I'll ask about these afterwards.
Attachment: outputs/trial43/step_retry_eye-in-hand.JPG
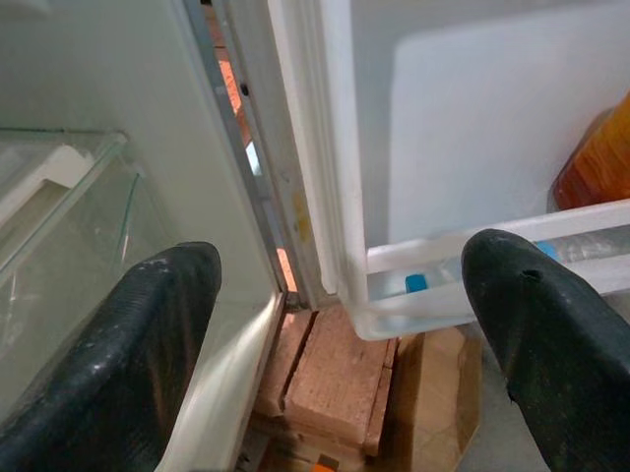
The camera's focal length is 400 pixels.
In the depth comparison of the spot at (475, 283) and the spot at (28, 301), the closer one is the spot at (475, 283).
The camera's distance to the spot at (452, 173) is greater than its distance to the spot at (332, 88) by sixteen centimetres.
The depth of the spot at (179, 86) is twenty-eight centimetres.
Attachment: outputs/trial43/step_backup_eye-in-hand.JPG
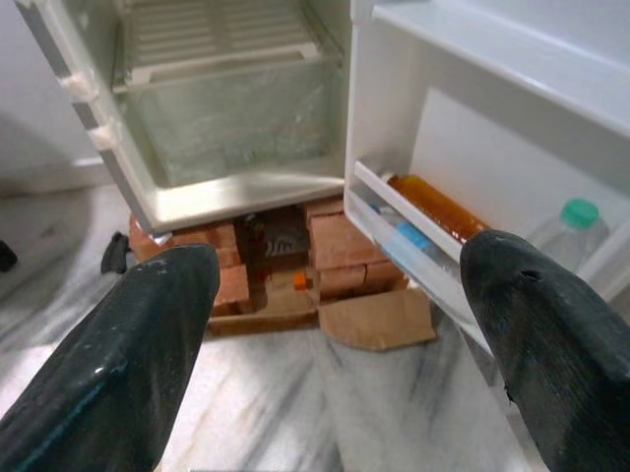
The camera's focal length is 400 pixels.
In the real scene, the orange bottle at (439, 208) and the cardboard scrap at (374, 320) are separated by thirty-four centimetres, point to point.
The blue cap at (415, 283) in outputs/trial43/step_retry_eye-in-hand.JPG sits thirty-three centimetres from the camera.
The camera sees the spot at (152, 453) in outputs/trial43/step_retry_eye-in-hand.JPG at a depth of seven centimetres.
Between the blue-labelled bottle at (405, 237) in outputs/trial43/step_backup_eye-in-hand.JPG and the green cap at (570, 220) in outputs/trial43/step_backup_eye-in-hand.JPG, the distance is twenty-one centimetres.
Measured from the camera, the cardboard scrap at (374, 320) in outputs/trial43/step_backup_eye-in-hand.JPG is eighty-three centimetres away.
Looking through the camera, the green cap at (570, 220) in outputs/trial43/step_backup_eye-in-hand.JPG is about forty centimetres away.
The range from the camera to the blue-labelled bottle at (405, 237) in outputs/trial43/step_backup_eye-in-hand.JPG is fifty-six centimetres.
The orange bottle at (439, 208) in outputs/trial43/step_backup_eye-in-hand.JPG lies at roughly fifty-eight centimetres from the camera.
